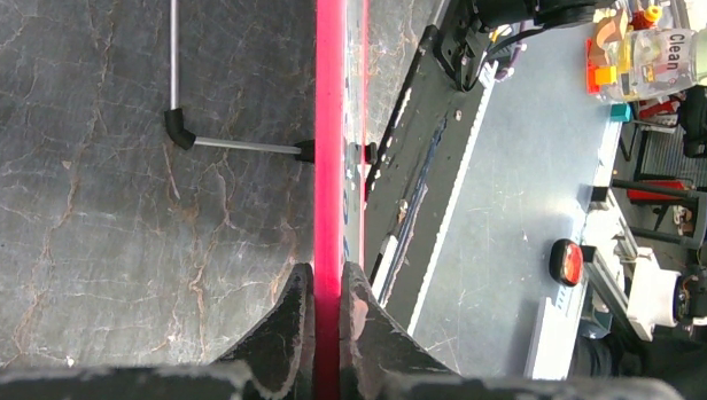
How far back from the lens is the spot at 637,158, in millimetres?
3850 millimetres
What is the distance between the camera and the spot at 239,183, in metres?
0.335 metres
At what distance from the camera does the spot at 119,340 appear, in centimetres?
27.6 centimetres
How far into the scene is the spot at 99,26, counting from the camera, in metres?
0.265 metres
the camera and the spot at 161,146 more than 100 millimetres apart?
yes
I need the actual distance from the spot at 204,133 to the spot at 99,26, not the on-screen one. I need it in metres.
0.084 metres
